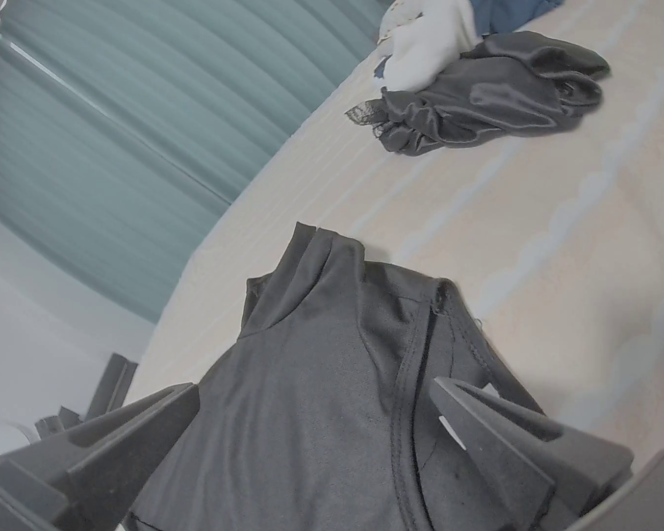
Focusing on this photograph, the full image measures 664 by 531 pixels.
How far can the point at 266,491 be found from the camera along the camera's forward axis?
0.149 meters

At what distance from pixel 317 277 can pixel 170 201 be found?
172.2 cm

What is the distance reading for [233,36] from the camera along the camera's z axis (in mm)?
1003

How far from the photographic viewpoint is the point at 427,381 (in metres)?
0.132

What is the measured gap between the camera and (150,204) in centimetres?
149.0

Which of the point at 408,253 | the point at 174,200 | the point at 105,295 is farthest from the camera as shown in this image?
the point at 105,295

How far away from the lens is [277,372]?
22.6 centimetres

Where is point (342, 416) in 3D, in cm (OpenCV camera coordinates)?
(0.8, 9.9, 15.4)

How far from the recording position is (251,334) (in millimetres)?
286

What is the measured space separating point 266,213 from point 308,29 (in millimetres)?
1226

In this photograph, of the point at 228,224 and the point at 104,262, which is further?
the point at 104,262

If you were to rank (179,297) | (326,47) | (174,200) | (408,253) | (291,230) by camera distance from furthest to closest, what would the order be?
(174,200) → (326,47) → (179,297) → (291,230) → (408,253)

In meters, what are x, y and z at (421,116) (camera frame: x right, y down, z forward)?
(0.094, -0.149, 0.230)

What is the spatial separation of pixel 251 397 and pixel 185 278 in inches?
44.86

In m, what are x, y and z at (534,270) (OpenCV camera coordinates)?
(0.112, 0.003, 0.121)

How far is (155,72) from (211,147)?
57.9 cm

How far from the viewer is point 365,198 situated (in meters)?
0.292

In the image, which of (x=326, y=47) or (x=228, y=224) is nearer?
(x=228, y=224)

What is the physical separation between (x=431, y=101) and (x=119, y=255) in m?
2.355

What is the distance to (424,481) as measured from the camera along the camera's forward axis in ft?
0.329

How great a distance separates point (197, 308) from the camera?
61.9cm

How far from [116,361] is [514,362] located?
2.707m
